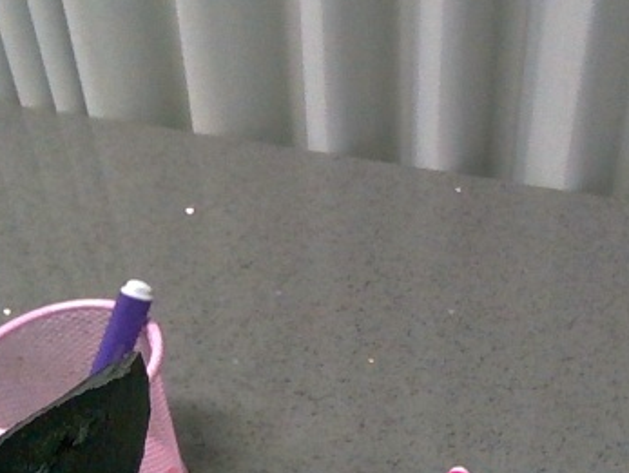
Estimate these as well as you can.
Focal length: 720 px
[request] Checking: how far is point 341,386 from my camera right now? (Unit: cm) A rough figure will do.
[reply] 45 centimetres
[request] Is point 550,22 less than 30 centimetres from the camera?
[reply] No
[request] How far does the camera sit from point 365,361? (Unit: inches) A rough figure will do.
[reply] 18 inches
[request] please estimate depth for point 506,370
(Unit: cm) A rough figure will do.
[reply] 45 centimetres
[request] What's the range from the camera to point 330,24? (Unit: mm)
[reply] 664 millimetres
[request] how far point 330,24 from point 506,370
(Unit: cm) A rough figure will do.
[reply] 37 centimetres
